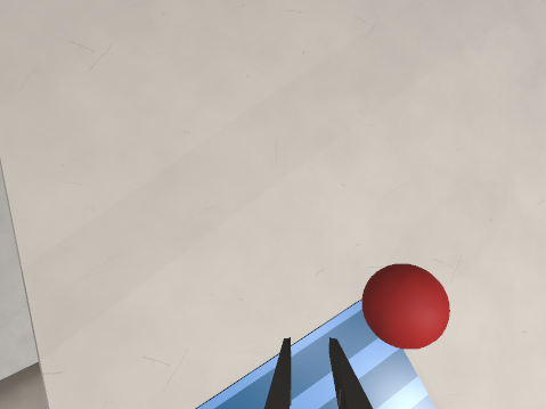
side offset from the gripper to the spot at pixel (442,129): 15.7 cm to the right.
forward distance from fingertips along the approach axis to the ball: 8.1 cm.
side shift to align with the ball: 7.5 cm to the right.
